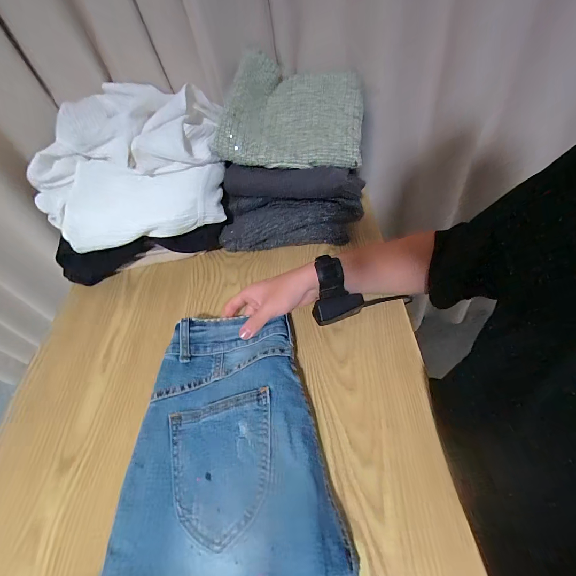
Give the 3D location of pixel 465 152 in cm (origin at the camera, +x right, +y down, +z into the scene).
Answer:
(35.5, -27.2, 61.3)

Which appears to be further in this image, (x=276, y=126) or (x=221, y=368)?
(x=276, y=126)

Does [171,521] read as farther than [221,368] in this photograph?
No

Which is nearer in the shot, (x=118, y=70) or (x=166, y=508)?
(x=166, y=508)

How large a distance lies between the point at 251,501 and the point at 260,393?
10.5 cm

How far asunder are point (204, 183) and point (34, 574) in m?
0.538

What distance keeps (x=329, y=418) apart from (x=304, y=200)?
13.47 inches

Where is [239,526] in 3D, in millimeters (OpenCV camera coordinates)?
(-47, 233, 299)

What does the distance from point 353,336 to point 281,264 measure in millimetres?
190

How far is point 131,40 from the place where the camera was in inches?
18.62

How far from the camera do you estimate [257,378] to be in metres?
0.371

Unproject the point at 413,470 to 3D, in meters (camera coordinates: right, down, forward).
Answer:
(0.139, 0.202, 0.339)

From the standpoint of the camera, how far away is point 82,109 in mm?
473

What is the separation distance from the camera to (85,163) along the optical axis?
0.485 m

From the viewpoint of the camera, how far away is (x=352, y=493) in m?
0.331

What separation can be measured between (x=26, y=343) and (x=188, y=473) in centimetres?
89.2

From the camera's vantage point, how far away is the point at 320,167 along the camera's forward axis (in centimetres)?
50.5

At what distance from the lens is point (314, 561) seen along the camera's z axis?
27.2 centimetres

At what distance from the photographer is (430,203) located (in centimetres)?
71.5

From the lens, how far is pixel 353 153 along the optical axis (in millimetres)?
511

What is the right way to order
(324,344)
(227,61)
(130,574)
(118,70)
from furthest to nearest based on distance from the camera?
(227,61) > (118,70) > (324,344) > (130,574)

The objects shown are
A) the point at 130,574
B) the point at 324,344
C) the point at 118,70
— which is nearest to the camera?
the point at 130,574

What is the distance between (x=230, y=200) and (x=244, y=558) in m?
0.500
